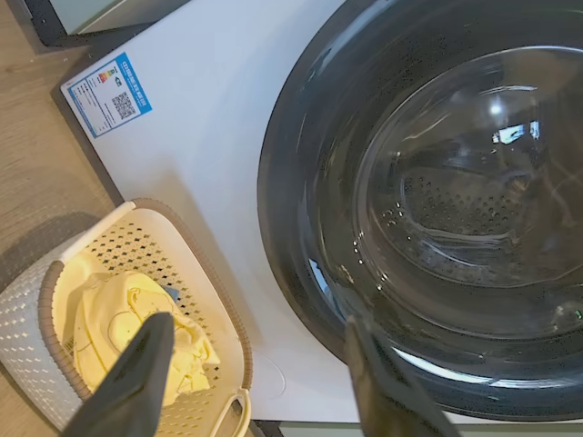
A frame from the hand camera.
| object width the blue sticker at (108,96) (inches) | 2.7 |
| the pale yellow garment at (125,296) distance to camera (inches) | 20.3 |
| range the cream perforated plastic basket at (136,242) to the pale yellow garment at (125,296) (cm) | 7.8 |
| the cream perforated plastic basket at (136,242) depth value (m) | 0.558 |
